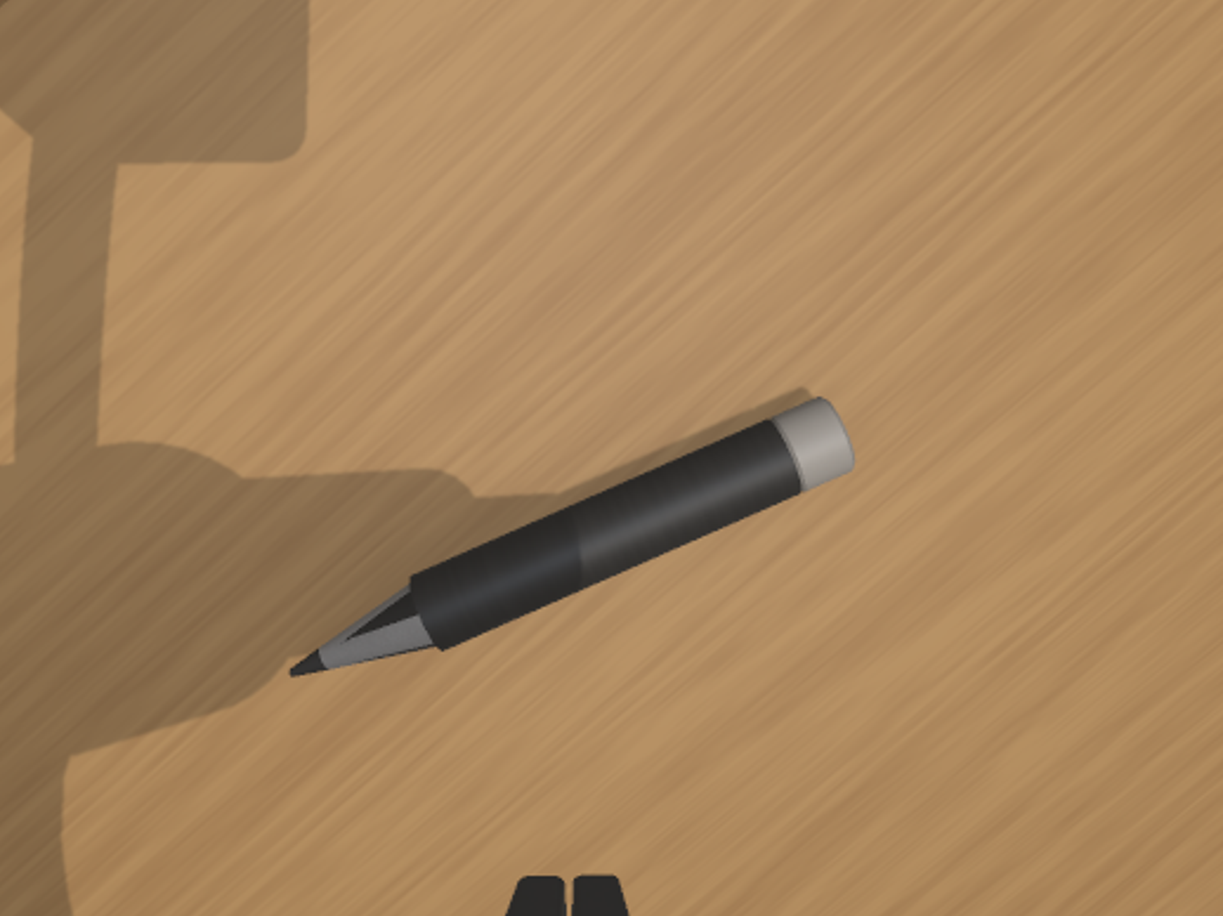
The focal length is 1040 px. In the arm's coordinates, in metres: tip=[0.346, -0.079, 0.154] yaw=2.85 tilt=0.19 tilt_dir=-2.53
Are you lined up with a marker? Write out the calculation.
Marker: pixel (598, 537)
Where the gripper would land: (531, 586)
Offset right in the image ≈ 0.015 m
Offset up in the image ≈ 0.010 m
Image right, in the arm's axes = (cos(yaw), sin(yaw)) = (cos(2.85), sin(2.85)) = (-0.958, 0.287)
Image up, in the arm's axes = (-sin(yaw), cos(yaw)) = (-0.287, -0.958)
Move = offset right · image right + offset up · image up = 0.015 · (-0.958, 0.287) + 0.010 · (-0.287, -0.958) = (-0.017, -0.005) m
New position = tip + move = (0.346, -0.079) + (-0.017, -0.005) = (0.329, -0.084) m
Distance to move = √((-0.017)² + (-0.005)²) = 0.018 m
Lined up (within 0.02 m)? 0.018 < 0.02, so yes
